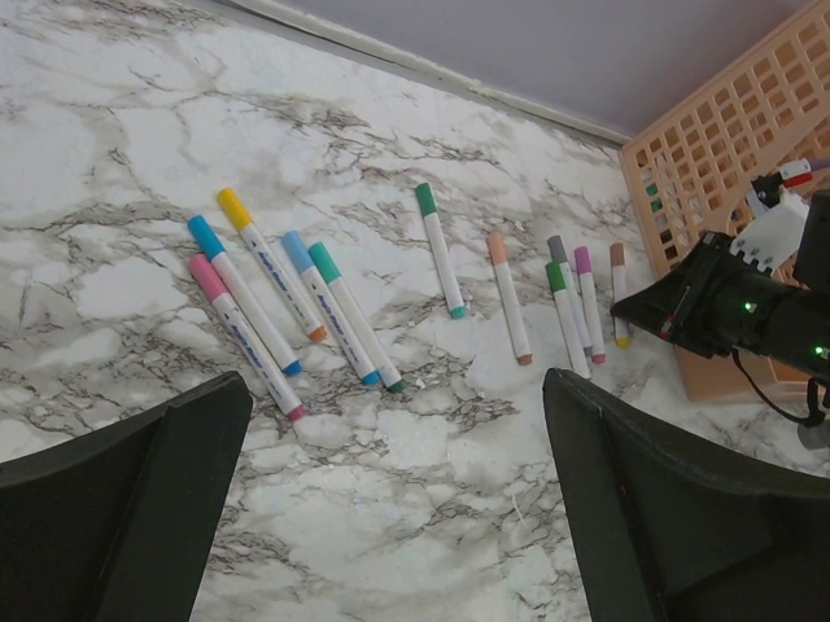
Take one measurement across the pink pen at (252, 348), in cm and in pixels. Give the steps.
Real span ≈ 12.4 cm
Edge pixels: (193, 256), (298, 419)
Span in the image = sqrt((298 - 193)^2 + (419 - 256)^2) = 194 px
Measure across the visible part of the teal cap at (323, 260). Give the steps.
Real span ≈ 3.0 cm
Edge pixels: (313, 244), (334, 279)
Span in the image = sqrt((334 - 313)^2 + (279 - 244)^2) = 41 px
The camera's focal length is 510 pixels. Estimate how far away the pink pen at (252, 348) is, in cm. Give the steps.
Depth = focal length * real span / span in the image = 510 * 12.4 / 194 = 32.6 cm
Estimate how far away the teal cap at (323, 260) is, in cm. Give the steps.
Depth = focal length * real span / span in the image = 510 * 3.0 / 41 = 37.3 cm
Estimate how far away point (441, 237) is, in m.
0.428
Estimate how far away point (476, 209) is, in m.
0.477
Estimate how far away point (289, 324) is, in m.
0.348
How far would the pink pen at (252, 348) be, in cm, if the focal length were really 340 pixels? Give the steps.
Depth = focal length * real span / span in the image = 340 * 12.4 / 194 = 21.7 cm
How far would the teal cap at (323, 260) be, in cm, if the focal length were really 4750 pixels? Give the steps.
Depth = focal length * real span / span in the image = 4750 * 3.0 / 41 = 347.6 cm
